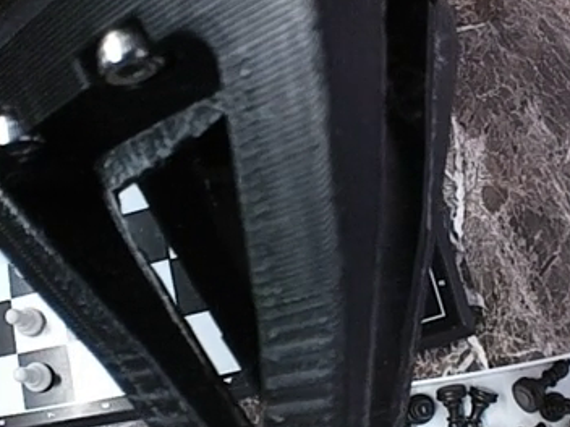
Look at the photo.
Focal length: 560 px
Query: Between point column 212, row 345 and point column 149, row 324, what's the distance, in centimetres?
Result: Approximately 20.8 centimetres.
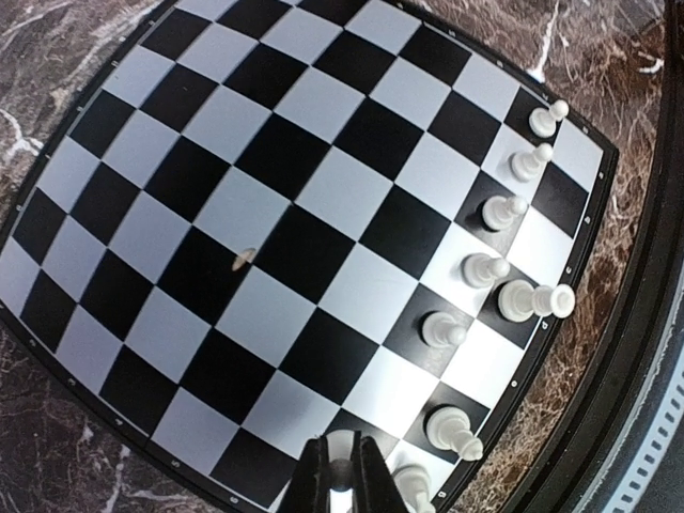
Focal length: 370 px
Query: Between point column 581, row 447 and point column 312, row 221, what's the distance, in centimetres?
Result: Approximately 20.5 centimetres.
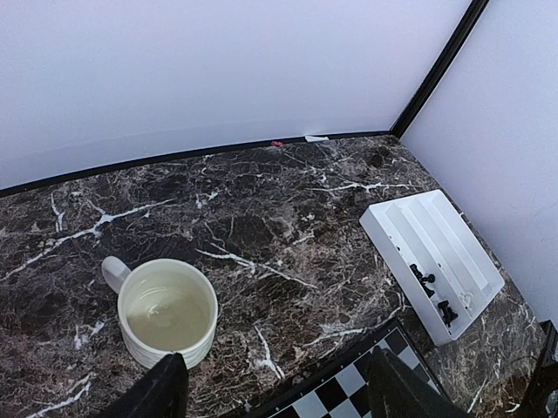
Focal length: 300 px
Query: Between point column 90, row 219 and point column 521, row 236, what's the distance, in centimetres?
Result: Approximately 92.0 centimetres.
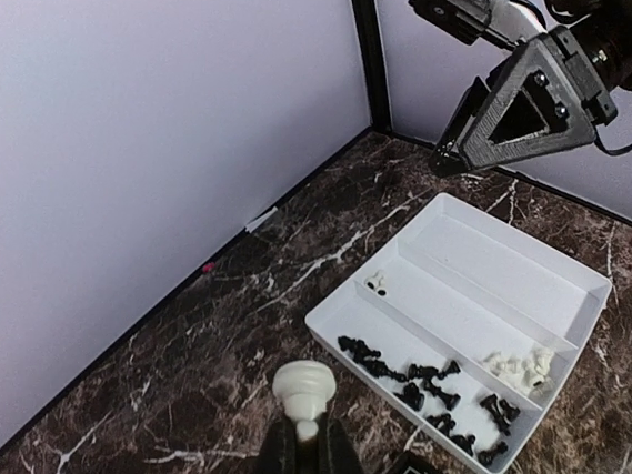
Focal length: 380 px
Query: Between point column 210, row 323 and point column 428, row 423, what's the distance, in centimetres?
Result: Approximately 30.1 centimetres.
